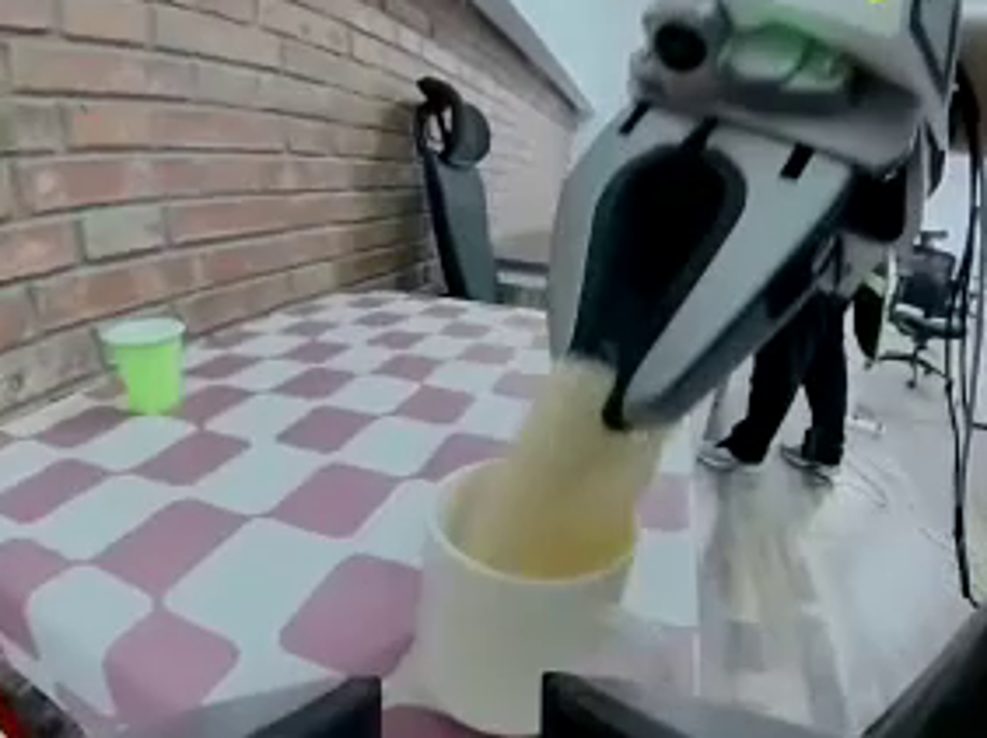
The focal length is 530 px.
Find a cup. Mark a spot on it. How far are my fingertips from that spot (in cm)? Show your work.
Where the fingertips would meet: at (503, 668), depth ≈ 11.0 cm
Cup: at (491, 631), depth ≈ 18.2 cm
Forward = object depth - fingertip depth = 18.2 - 11.0 = 7.2 cm
Right of the fingertips ≈ 0.1 cm
Down from the fingertips ≈ 2.0 cm
Total distance = sqrt(forward^2 + right^2 + down^2) = sqrt(7.2^2 + 0.1^2 + 2.0^2) = 7.5 cm
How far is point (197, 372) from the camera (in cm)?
57.7
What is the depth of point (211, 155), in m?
0.623
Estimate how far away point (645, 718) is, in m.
0.079
